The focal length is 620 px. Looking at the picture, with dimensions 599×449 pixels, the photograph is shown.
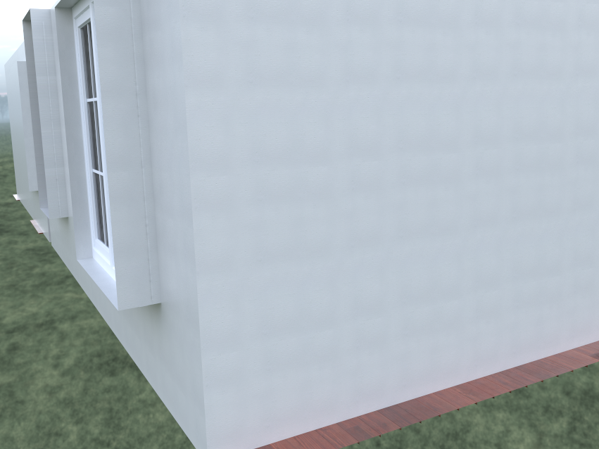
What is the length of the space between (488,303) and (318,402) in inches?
53.4

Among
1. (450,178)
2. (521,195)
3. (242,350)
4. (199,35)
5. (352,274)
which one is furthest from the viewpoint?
(521,195)

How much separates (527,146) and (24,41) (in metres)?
6.07

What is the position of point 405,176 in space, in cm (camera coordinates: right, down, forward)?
(63, -28, 371)

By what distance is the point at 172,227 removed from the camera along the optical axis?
3.44 meters

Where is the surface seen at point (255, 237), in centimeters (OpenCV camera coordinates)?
(-23, 7, 329)

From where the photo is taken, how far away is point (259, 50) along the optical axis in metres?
3.14

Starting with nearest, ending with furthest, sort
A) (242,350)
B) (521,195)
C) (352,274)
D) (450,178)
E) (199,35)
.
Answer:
1. (199,35)
2. (242,350)
3. (352,274)
4. (450,178)
5. (521,195)

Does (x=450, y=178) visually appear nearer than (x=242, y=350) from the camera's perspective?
No

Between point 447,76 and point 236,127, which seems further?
point 447,76

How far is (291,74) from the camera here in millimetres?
3244

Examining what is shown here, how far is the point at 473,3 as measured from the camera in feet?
12.3

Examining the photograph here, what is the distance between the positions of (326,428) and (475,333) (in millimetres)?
1204

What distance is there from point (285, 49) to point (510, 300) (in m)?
2.32

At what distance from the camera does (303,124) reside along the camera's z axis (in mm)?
3326

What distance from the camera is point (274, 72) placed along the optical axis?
3.20 m

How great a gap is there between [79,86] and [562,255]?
3804 millimetres

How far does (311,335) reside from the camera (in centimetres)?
355

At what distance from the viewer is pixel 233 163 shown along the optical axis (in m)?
3.16

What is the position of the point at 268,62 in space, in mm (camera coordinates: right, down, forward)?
(-160, -834, 3171)

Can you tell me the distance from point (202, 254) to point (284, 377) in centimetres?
87

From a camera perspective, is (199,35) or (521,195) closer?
(199,35)

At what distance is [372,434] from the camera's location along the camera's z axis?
3594mm
